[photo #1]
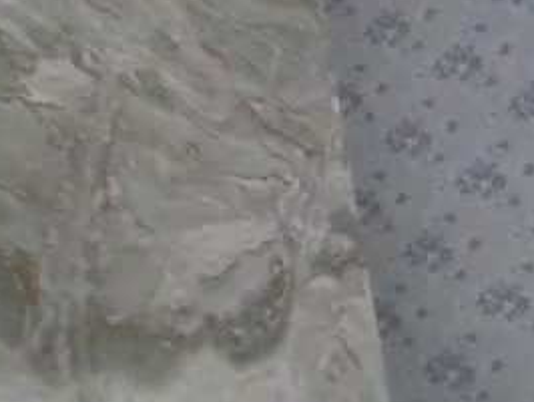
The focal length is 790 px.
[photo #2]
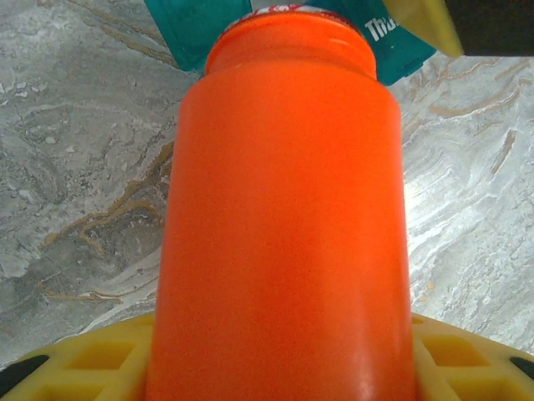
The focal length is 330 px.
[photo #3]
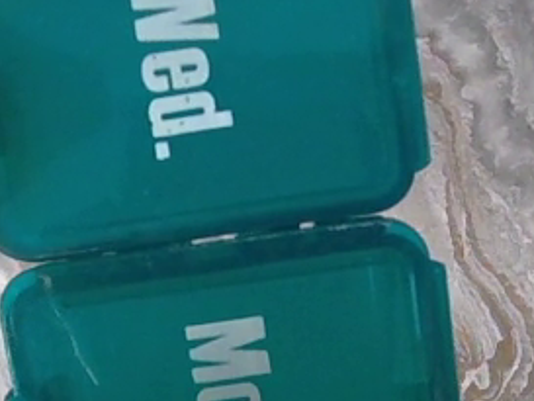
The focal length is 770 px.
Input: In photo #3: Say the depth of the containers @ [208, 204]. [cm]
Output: 6.6 cm
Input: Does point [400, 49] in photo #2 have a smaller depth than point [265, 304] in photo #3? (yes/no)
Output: no
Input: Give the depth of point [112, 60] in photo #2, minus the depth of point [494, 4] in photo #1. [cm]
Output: -63.3 cm
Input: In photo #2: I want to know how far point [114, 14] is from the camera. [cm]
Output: 11.5 cm
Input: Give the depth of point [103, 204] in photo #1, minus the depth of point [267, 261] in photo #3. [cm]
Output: 41.0 cm
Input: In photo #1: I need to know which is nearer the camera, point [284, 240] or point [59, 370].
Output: point [59, 370]
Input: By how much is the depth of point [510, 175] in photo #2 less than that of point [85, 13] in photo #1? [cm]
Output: 33.0 cm
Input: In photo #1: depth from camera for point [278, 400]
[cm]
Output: 58.3 cm
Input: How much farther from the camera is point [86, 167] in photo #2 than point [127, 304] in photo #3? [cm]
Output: 5.3 cm
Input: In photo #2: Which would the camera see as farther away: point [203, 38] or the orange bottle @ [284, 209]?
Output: point [203, 38]
